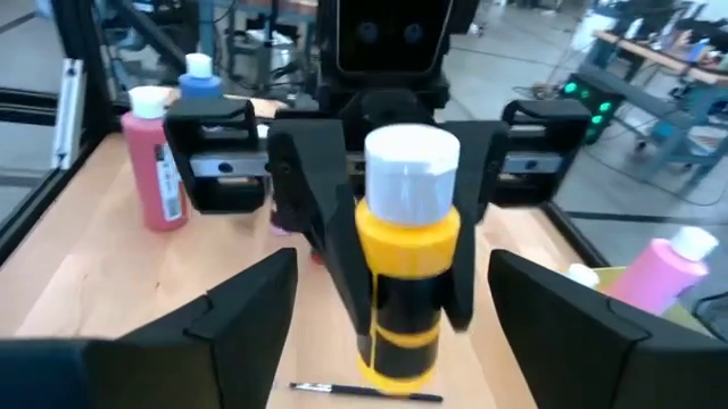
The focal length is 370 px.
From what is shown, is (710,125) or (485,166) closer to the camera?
(485,166)

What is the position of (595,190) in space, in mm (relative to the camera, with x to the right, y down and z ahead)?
(1694, -84, 2665)

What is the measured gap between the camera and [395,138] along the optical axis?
0.11 m

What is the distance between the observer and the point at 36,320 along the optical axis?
325 millimetres

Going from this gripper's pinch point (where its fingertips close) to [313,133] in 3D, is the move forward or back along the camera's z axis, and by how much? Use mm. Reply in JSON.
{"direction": "forward", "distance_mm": 32}

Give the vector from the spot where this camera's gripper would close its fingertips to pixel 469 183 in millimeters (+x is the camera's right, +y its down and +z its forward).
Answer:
(30, -25, 31)

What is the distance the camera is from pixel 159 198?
406mm

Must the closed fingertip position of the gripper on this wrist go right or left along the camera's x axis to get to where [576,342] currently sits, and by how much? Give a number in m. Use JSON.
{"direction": "right", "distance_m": 0.030}

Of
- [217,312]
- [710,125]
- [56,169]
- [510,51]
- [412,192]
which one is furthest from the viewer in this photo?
[510,51]

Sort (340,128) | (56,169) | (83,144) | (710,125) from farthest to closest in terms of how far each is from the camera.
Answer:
(710,125) → (83,144) → (56,169) → (340,128)

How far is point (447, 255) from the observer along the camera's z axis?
0.11m

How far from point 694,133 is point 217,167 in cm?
402.7

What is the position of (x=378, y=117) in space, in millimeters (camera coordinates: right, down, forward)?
(7, -37, 161)

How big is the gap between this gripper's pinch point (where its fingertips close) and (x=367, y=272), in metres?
0.01

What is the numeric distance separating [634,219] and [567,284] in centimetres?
295.6

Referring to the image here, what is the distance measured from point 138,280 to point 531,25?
6809 mm

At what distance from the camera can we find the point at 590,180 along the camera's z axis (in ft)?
9.15

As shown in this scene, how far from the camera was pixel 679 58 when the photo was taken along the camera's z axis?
2697mm

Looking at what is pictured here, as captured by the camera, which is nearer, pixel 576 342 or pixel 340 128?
pixel 576 342

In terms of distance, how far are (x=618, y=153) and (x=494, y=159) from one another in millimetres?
3913

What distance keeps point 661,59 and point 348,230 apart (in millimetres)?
3615

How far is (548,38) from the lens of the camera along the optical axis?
18.478ft

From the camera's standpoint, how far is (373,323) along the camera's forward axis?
4.80 inches

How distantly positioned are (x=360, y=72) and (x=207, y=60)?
369 mm

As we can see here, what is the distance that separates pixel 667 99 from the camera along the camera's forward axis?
3040 mm

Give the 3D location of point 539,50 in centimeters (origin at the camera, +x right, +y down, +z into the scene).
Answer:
(258.6, -220.6, 534.5)
